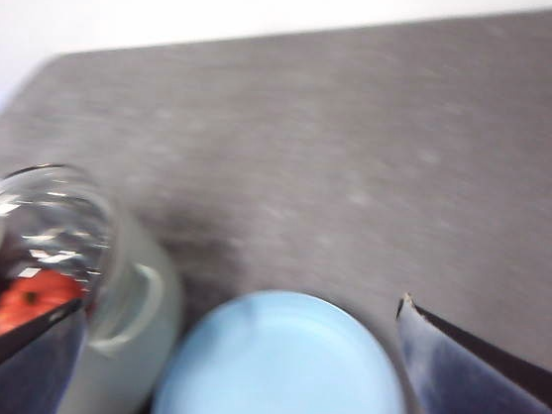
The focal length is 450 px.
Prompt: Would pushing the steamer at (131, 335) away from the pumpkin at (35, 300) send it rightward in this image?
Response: yes

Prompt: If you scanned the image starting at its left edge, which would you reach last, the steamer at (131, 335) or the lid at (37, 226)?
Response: the steamer

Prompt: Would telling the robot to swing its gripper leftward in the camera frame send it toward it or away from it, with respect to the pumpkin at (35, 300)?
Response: toward it

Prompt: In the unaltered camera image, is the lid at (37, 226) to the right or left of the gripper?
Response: left

